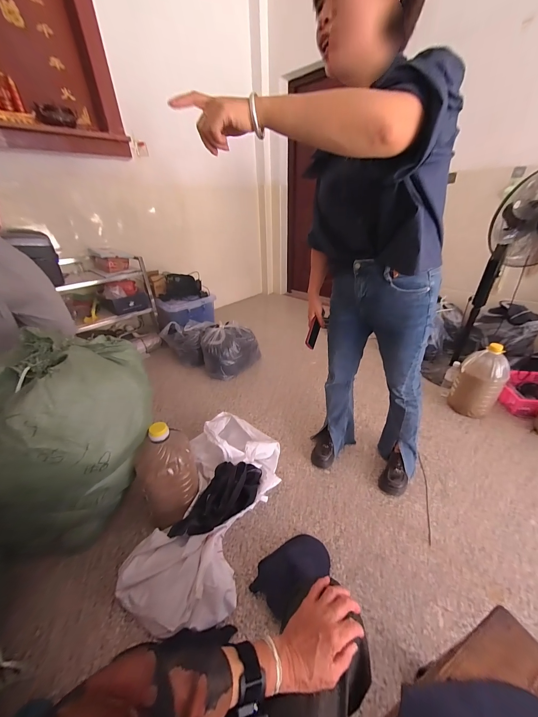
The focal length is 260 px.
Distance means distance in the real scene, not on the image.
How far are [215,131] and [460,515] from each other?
4.511 ft

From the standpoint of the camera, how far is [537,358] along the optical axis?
1640 mm

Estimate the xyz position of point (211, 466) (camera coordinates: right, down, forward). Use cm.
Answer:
(-24.6, 45.9, 110.0)

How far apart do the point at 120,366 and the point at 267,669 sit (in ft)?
2.46

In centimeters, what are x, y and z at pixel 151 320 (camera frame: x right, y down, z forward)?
(-97.1, -31.8, 214.4)

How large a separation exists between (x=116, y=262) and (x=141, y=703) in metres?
1.79

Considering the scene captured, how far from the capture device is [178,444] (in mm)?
878

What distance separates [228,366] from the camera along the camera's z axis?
168.2 cm

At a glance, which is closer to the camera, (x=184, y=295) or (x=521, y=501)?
(x=521, y=501)

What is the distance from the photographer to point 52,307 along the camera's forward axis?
1.08m

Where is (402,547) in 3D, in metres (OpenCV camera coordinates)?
(0.457, 0.651, 0.888)

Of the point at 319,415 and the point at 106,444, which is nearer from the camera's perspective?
the point at 106,444

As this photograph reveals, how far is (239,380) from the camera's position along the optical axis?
5.646 ft

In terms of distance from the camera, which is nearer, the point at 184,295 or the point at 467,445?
the point at 467,445

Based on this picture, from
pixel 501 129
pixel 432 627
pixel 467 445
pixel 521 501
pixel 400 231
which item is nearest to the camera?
pixel 400 231

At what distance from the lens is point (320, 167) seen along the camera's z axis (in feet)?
2.15

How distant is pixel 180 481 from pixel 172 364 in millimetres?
1097

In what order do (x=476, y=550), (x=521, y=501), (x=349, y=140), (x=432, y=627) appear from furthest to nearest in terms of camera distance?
(x=521, y=501) > (x=476, y=550) > (x=432, y=627) > (x=349, y=140)

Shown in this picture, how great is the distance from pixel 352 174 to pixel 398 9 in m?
0.26

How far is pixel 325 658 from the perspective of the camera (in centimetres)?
36.4

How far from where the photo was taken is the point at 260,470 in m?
1.03

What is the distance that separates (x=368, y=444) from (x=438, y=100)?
120.5cm

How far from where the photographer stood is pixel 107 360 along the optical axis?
0.78 m
